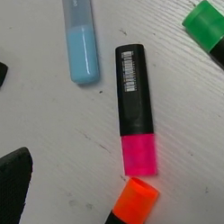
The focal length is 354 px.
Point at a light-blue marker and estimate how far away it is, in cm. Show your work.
Position in the image: (78, 14)
Edge pixels: (64, 16), (92, 13)
Apparent span = √((92 − 64)² + (16 − 13)²) = 28 px
Actual span ≈ 2.4 cm
Depth = focal length × actual span ÷ apparent span = 354 × 2.4 ÷ 28 = 30.3 cm
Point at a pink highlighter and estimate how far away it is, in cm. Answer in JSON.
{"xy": [134, 108], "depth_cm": 28.0}
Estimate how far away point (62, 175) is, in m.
0.309
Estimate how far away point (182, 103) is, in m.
0.285
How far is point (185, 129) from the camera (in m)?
0.284
